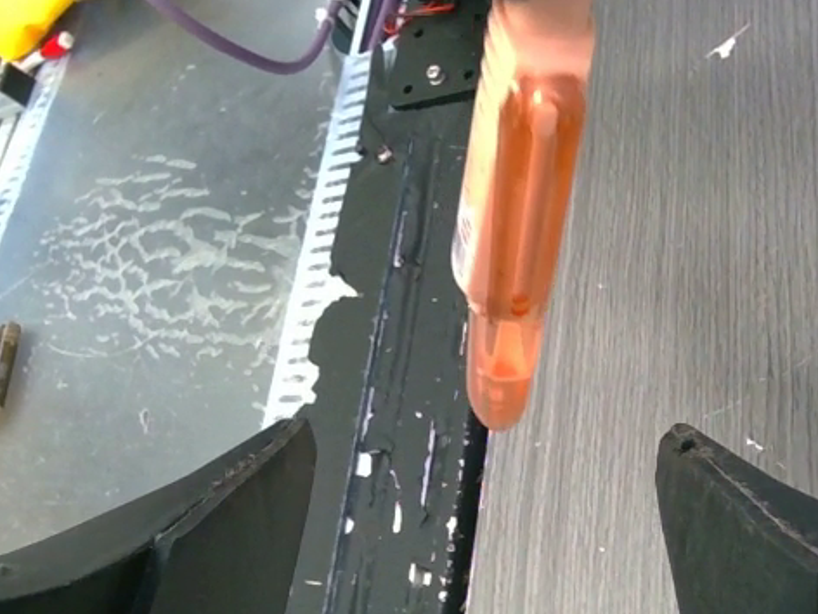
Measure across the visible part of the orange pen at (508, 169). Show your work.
True size ≈ 1.6 cm
Endpoints: (466, 163), (571, 180)
Size in the image = √((571 − 466)² + (180 − 163)²) = 106 px
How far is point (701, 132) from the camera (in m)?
0.34
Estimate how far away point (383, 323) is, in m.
0.39
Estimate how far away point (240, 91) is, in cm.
52.1
